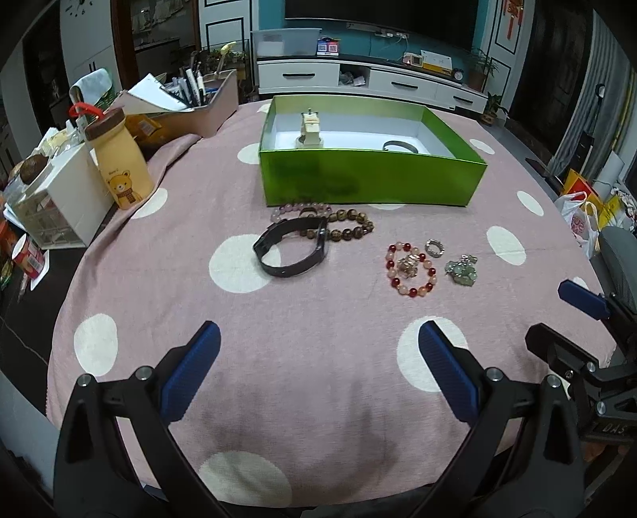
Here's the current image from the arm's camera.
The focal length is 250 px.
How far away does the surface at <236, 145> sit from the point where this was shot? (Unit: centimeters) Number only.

37.1

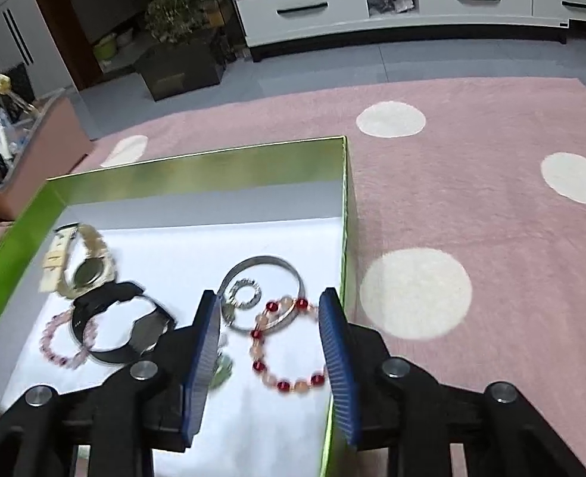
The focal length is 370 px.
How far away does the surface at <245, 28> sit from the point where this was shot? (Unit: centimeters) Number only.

153.0

